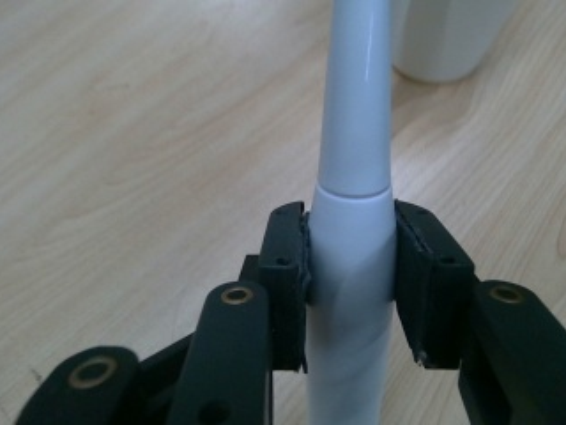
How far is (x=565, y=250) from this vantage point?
208 millimetres

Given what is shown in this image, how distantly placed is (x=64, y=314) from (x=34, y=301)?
0.79 inches

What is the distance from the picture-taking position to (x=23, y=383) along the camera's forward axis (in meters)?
0.21

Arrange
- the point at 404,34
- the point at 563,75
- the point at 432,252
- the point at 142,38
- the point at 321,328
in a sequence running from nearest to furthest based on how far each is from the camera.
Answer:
the point at 432,252, the point at 321,328, the point at 404,34, the point at 563,75, the point at 142,38

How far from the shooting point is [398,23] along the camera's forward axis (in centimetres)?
22.0

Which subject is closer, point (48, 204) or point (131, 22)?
point (48, 204)

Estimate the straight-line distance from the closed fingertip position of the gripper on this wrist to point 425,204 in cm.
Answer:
13.2

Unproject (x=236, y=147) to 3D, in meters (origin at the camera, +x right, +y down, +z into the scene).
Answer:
(-0.030, -0.041, 0.249)

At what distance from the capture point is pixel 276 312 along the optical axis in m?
0.08

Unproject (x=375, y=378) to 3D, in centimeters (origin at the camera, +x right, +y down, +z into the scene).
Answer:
(2.9, 5.2, 11.9)

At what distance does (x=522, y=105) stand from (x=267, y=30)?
18.2 centimetres

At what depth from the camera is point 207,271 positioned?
8.78 inches

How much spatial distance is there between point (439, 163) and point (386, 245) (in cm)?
16.3

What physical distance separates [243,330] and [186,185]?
19.1cm

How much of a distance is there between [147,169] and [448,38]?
19.6 cm

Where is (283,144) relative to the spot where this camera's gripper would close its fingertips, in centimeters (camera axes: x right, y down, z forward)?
(-1.6, -5.1, 13.4)

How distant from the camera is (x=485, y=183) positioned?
0.23 m

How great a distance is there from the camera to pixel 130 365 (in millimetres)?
60

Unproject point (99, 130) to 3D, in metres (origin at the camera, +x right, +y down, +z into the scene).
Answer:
(-0.121, -0.054, 0.262)

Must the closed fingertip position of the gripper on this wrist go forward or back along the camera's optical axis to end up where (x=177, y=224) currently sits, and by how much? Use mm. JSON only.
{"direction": "forward", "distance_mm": 122}

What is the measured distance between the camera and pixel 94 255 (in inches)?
9.15

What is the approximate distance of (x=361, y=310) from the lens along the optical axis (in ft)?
0.31

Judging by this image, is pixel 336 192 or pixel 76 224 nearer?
pixel 336 192

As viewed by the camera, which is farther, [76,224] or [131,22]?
[131,22]

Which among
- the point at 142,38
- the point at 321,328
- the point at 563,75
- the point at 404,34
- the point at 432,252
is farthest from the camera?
the point at 142,38

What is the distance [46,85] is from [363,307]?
283 millimetres

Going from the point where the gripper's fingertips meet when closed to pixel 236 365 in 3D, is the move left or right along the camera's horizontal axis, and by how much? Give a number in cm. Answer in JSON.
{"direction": "left", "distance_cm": 2.4}
